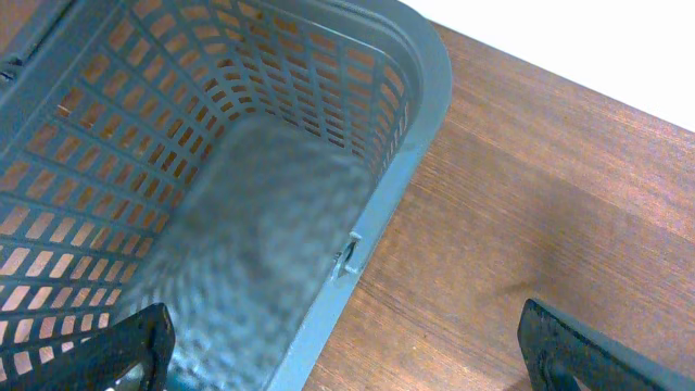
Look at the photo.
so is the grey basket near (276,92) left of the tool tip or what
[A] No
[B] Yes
[B] Yes

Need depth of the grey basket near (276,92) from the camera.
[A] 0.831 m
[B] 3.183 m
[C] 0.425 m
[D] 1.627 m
[C] 0.425 m

